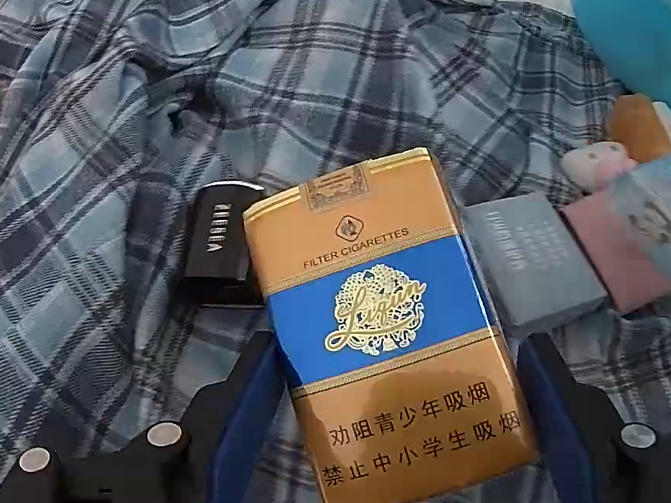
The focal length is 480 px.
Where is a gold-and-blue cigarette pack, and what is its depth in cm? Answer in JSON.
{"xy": [392, 334], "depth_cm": 10.8}
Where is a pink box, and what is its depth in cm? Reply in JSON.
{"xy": [617, 256], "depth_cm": 20.8}
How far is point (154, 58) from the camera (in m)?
0.20
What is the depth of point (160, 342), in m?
0.16
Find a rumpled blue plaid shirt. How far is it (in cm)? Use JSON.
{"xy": [171, 98], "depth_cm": 22.0}
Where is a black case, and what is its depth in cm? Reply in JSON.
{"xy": [218, 245], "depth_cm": 16.1}
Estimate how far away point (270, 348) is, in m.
0.11
